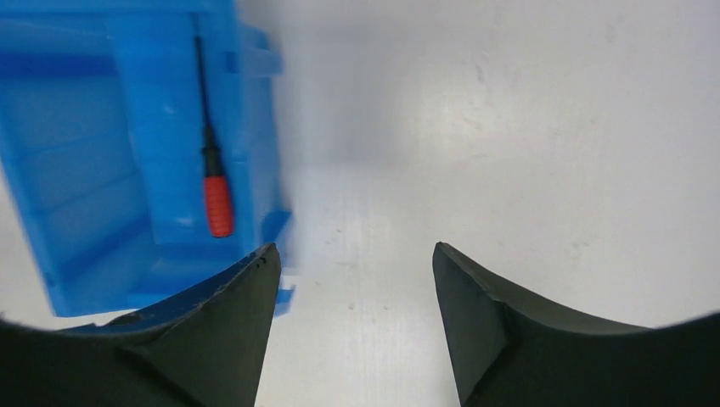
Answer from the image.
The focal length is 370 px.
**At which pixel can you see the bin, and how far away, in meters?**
column 85, row 169, 0.27 m

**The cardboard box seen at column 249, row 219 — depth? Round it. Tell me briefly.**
I can't tell, because I don't see any cardboard box.

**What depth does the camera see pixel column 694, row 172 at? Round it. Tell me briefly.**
0.32 m.

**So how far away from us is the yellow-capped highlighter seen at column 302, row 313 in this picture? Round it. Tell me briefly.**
I can't see the yellow-capped highlighter here.

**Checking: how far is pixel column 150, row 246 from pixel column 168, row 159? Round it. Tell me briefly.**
About 0.09 m apart.

